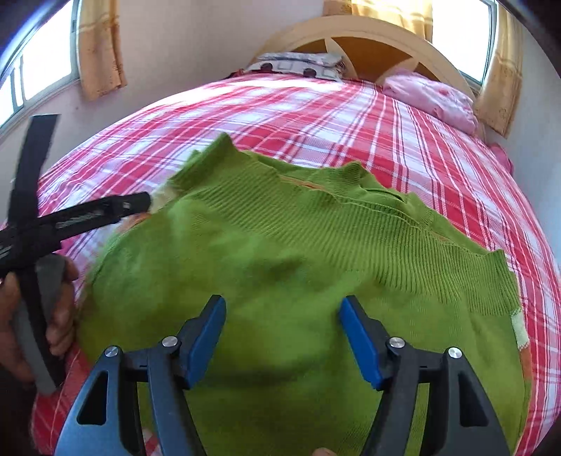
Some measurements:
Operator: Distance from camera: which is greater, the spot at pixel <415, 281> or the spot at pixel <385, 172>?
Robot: The spot at pixel <385, 172>, I'd say.
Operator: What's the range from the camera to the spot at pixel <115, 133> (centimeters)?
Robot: Around 39.9 cm.
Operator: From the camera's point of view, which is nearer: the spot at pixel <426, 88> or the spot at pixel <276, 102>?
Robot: The spot at pixel <276, 102> sits closer.
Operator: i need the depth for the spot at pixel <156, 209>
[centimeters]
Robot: 17.1 cm, roughly.
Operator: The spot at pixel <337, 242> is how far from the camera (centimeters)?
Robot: Its depth is about 16.7 cm.
